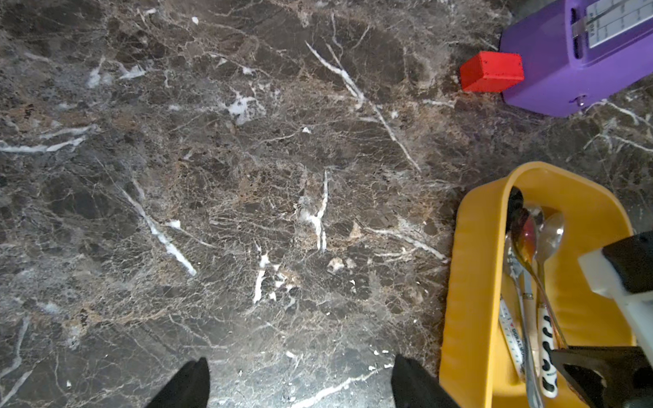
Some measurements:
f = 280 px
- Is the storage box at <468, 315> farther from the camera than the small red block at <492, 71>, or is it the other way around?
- The small red block
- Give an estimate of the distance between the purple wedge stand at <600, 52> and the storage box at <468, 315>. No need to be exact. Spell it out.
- Twenty-seven centimetres
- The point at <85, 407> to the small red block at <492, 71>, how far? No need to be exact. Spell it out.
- Forty-seven centimetres
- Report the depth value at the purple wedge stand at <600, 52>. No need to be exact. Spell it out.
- Thirty-one centimetres
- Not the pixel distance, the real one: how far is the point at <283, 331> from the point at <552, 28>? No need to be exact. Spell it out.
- Forty centimetres
